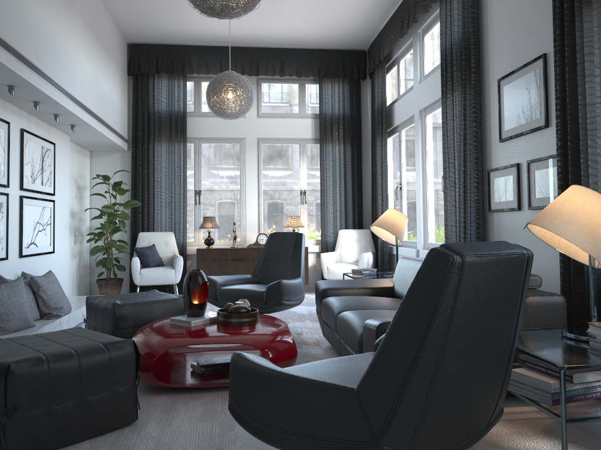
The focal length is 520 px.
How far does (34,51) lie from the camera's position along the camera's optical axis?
369 centimetres

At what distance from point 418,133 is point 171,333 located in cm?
363

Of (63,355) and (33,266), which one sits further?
(33,266)

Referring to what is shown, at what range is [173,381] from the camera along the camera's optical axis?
2884mm

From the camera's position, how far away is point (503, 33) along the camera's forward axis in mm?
3757

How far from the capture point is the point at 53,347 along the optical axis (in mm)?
2176

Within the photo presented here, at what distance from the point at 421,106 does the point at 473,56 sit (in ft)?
4.45

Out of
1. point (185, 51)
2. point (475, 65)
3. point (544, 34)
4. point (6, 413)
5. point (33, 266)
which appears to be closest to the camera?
point (6, 413)

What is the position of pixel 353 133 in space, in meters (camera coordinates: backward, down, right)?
(-7.13, -0.97, 0.73)

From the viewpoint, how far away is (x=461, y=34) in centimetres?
427

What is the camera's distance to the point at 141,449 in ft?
6.67

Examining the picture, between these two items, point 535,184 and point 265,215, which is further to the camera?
point 265,215

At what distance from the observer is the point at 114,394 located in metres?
2.22

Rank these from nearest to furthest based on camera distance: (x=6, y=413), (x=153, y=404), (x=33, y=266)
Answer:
(x=6, y=413) → (x=153, y=404) → (x=33, y=266)

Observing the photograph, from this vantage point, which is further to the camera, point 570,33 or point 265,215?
point 265,215

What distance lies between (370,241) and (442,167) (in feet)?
6.48

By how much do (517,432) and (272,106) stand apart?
565cm

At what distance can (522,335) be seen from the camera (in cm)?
214

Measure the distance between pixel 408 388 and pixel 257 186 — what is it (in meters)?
5.85

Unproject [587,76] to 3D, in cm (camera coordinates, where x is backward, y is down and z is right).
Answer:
(-272, -67, 150)

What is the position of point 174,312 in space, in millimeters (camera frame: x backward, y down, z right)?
(-3734, 775, -908)

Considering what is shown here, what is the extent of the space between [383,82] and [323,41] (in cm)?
106

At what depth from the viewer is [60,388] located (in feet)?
6.73
